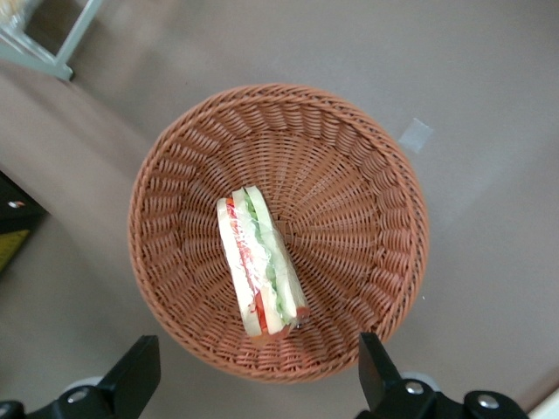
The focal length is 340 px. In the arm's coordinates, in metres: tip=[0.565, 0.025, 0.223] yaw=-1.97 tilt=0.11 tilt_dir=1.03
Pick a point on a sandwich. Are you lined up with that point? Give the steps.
Sandwich: at (258, 261)
Spot straight below the gripper: (285, 248)
Offset right in the image ≈ -0.022 m
Offset up in the image ≈ -0.008 m
Image right, in the arm's axes = (cos(yaw), sin(yaw)) = (cos(-1.97), sin(-1.97)) = (-0.389, -0.921)
Image up, in the arm's axes = (-sin(yaw), cos(yaw)) = (0.921, -0.389)
Move = offset right · image right + offset up · image up = -0.022 · (-0.389, -0.921) + (-0.008) · (0.921, -0.389) = (0.001, 0.023) m
Goal = tip + move = (0.565, 0.025) + (0.001, 0.023) = (0.566, 0.048) m
Distance to move = √(0.001² + 0.023²) = 0.023 m
Lined up (within 0.02 m)? 0.023 ≥ 0.02, so no
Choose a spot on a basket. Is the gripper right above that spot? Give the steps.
Basket: at (175, 175)
Spot straight below the gripper: (285, 248)
Offset right in the image ≈ -0.119 m
Offset up in the image ≈ 0.065 m
Image right, in the arm's axes = (cos(yaw), sin(yaw)) = (cos(-1.97), sin(-1.97)) = (-0.389, -0.921)
Image up, in the arm's axes = (-sin(yaw), cos(yaw)) = (0.921, -0.389)
Move = offset right · image right + offset up · image up = -0.119 · (-0.389, -0.921) + 0.065 · (0.921, -0.389) = (0.106, 0.084) m
Goal = tip + move = (0.565, 0.025) + (0.106, 0.084) = (0.671, 0.109) m
Distance to move = √(0.106² + 0.084²) = 0.135 m
Lined up (within 0.02 m)? 0.135 ≥ 0.02, so no
